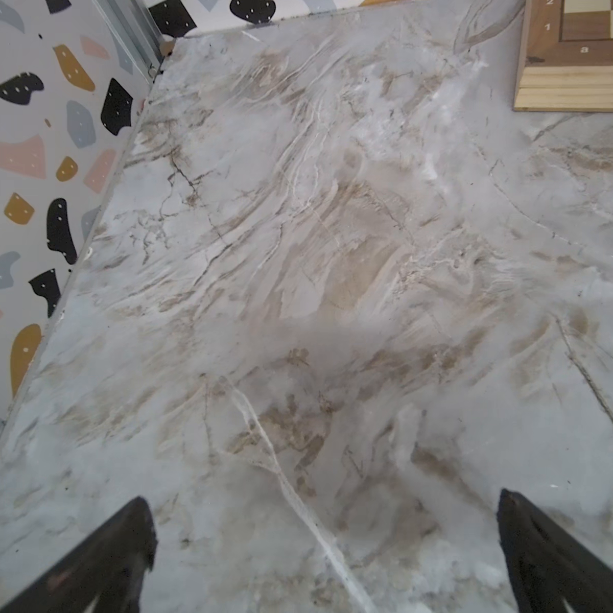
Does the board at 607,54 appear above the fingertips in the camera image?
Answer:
Yes.
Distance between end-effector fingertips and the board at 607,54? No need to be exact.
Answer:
Roughly 28 cm.
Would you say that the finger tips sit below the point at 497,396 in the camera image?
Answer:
Yes.
